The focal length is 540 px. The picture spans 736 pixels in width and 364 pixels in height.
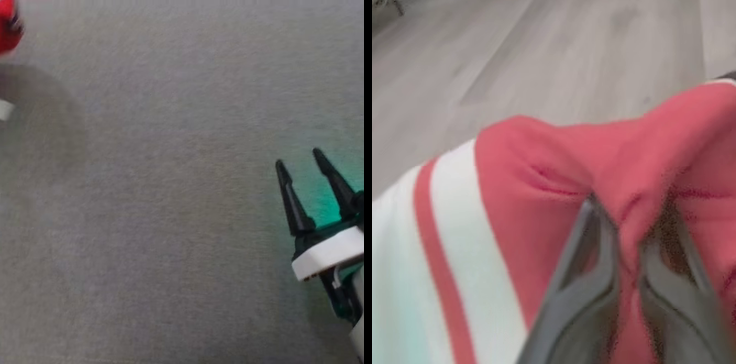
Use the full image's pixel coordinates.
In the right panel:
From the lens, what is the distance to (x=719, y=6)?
1628 mm

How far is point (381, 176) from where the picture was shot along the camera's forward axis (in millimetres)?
1362

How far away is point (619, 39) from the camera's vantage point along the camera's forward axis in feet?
5.40

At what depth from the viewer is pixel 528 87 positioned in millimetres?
1545

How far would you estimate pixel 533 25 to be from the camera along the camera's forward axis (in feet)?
6.57

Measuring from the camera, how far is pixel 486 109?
1496 mm

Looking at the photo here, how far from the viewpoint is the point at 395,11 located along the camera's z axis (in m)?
2.79
